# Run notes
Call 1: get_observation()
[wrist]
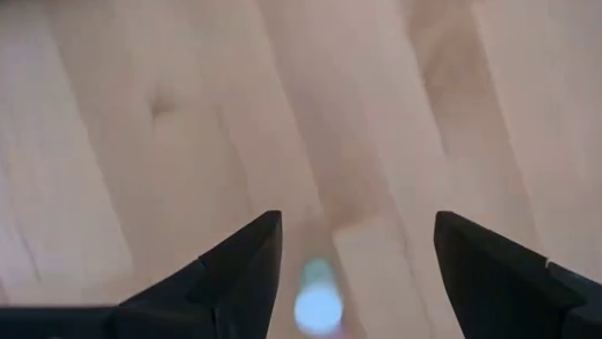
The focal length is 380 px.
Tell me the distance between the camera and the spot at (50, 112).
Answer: 26.8 centimetres
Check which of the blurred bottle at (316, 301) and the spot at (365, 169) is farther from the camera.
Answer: The spot at (365, 169)
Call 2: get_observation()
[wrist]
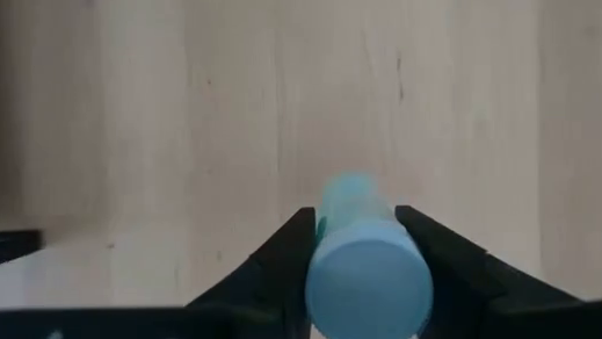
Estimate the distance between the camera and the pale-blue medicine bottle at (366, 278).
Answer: 7.3 centimetres
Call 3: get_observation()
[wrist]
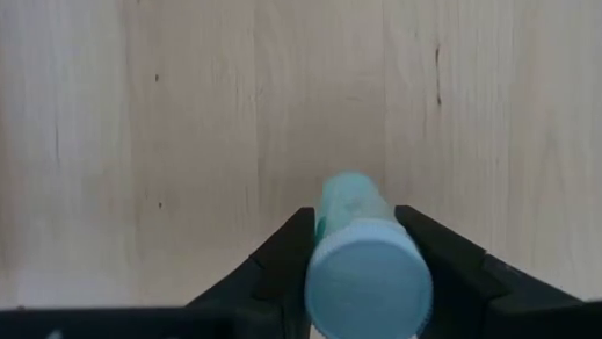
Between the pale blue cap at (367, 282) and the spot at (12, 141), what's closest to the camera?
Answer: The pale blue cap at (367, 282)
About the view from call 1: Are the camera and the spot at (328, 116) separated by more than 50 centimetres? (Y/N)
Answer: N
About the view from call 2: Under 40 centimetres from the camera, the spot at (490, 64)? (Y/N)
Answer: Y
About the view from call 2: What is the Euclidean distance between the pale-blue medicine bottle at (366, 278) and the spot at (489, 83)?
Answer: 16.6 centimetres
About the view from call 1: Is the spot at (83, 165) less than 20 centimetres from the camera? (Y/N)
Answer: N
